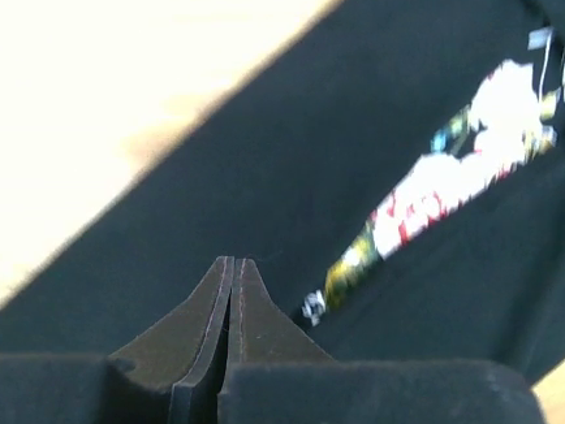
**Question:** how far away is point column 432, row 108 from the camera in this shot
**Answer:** 292 millimeters

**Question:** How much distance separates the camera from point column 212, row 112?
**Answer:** 264 millimeters

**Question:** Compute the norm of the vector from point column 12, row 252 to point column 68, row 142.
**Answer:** 62 millimeters

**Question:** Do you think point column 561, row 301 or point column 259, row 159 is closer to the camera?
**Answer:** Point column 259, row 159

